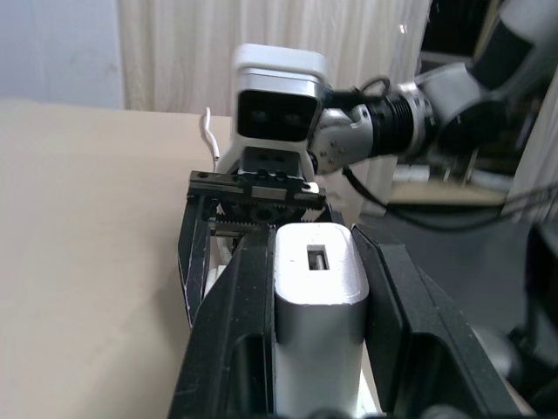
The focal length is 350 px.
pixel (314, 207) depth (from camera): 0.186 m
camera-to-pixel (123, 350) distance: 0.150 m
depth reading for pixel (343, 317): 0.077 m
